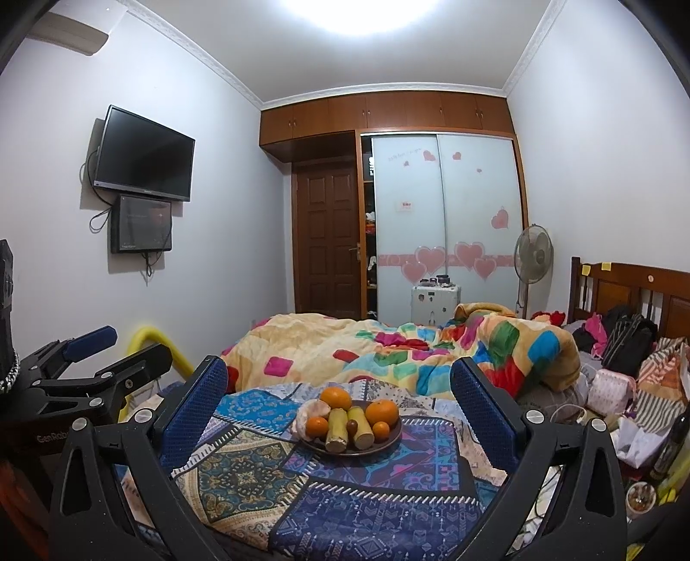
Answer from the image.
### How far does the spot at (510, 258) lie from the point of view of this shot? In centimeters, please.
199.1 centimeters

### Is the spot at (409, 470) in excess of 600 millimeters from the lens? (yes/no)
no

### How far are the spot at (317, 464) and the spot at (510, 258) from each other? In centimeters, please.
231.9 centimeters

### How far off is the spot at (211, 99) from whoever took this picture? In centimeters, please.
156.1 centimeters

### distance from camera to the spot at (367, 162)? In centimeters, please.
229.3 centimeters

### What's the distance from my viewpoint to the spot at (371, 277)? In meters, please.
2.387 meters

